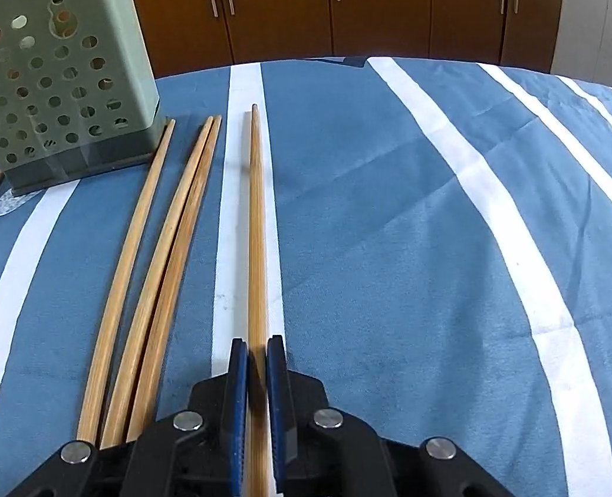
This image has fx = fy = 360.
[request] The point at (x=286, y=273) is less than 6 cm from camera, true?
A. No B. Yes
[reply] A.
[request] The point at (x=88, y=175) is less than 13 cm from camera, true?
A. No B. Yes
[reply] A.
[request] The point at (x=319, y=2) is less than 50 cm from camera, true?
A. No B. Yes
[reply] A.
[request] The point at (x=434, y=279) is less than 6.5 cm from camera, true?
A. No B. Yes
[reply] A.
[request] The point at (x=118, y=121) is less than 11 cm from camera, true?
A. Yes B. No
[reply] B.
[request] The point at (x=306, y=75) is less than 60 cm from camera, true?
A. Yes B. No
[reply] A.
